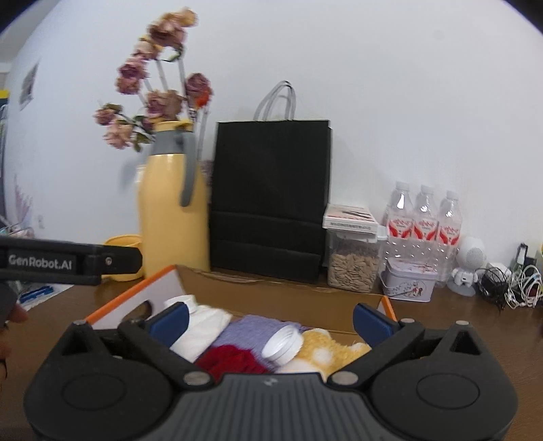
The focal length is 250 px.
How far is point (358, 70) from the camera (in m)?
0.469
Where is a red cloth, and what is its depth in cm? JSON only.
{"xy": [234, 361], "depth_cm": 19.7}
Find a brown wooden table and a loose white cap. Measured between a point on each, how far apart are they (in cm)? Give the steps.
Brown wooden table: at (458, 315), depth ≈ 38.0 cm
Loose white cap: at (283, 344), depth ≈ 21.9 cm
Gap in the image plane ≈ 35.7 cm
Depth gap = 38.0 − 21.9 = 16.1 cm
Total distance = √(gap in the image plane² + depth gap²) = √(35.7² + 16.1²) = 39.2 cm
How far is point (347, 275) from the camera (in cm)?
48.2
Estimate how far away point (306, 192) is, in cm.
47.6
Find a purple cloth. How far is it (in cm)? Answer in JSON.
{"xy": [255, 331], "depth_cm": 28.1}
